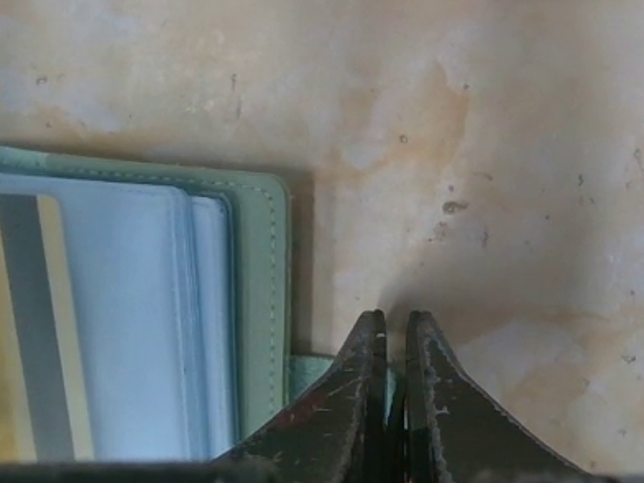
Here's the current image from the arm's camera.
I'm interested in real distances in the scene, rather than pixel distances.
From pixel (605,181) to pixel (133,312) it is 10.6 centimetres.
The scene depth at pixel (574,280) is 13.6 centimetres.
The scene depth at pixel (565,444) is 14.4 centimetres.
The estimated depth of pixel (115,432) from the camera is 17.5 centimetres.
Comparing pixel (605,181) and pixel (133,312), the more distant object is pixel (133,312).
Pixel (306,27) lies at roughly 14.5 centimetres from the camera.
